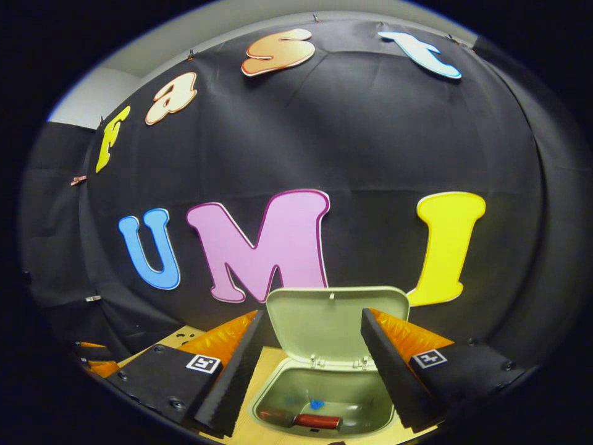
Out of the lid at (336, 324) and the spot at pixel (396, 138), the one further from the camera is the spot at pixel (396, 138).
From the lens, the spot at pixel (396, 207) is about 328 mm away.
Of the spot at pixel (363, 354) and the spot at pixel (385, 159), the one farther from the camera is the spot at pixel (385, 159).
